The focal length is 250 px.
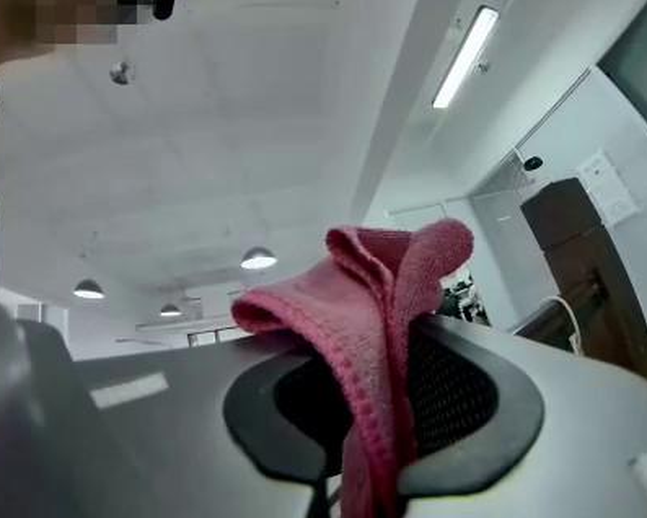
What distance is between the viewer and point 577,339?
310 mm

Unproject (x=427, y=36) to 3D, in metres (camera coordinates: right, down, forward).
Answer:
(0.380, -0.903, 0.669)

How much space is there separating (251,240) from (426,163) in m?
3.92

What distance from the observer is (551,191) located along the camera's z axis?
39.1 centimetres

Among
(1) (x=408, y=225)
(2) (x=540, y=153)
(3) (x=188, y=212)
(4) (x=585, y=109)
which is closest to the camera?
(4) (x=585, y=109)

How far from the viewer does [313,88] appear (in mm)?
2363

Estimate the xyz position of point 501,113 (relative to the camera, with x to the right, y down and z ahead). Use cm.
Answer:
(193.3, -157.7, 190.1)

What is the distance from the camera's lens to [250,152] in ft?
10.45

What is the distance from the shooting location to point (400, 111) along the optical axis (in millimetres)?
1108

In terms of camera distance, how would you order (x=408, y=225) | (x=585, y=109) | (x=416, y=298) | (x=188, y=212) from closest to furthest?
(x=416, y=298) → (x=585, y=109) → (x=408, y=225) → (x=188, y=212)

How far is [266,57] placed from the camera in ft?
6.34

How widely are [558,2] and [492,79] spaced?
3.704ft

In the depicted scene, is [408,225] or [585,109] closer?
[585,109]

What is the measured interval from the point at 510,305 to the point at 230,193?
14.466 feet

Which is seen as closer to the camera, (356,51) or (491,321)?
(356,51)

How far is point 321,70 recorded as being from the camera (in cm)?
214.6

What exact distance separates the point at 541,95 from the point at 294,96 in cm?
269.2

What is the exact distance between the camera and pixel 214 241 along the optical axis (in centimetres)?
520.8

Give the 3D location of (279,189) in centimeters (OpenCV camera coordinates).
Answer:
(-76.4, -112.4, 407.2)

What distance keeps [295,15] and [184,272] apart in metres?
6.10

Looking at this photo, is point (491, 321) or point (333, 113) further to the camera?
point (491, 321)

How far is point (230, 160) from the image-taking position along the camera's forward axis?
10.664 ft

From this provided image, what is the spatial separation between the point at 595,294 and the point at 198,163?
12.873 feet
